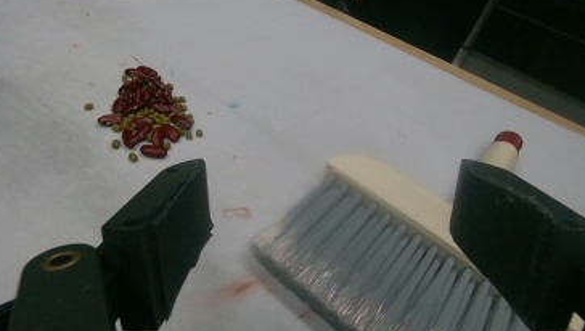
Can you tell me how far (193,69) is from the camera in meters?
0.295

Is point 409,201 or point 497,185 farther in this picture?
point 409,201

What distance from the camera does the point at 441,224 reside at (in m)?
0.183

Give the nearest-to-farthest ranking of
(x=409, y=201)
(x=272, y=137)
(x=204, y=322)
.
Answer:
(x=204, y=322), (x=409, y=201), (x=272, y=137)

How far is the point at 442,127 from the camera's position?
12.37 inches

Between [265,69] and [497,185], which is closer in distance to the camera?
[497,185]

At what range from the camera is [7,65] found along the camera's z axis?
0.806ft

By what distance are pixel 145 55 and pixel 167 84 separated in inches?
2.07

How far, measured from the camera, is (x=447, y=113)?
33.8 centimetres

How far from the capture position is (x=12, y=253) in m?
0.150

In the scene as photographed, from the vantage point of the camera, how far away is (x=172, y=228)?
7.5 centimetres

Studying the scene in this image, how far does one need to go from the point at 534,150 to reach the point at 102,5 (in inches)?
17.28

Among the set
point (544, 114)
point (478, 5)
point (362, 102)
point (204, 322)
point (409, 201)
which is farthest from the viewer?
point (478, 5)

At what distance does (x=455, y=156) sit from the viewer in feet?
0.929

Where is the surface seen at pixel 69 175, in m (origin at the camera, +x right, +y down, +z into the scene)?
(-0.117, 0.006, 0.187)

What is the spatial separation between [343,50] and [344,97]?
10.5cm

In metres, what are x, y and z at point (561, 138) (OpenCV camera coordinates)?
(0.278, -0.027, 0.350)

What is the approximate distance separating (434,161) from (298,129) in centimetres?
11.1

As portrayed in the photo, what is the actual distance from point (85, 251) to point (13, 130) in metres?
0.185

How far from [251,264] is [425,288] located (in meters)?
0.083

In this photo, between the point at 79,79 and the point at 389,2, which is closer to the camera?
the point at 79,79

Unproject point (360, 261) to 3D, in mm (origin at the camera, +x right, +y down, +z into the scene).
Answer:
(33, 46, 168)

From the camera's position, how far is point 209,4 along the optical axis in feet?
1.357
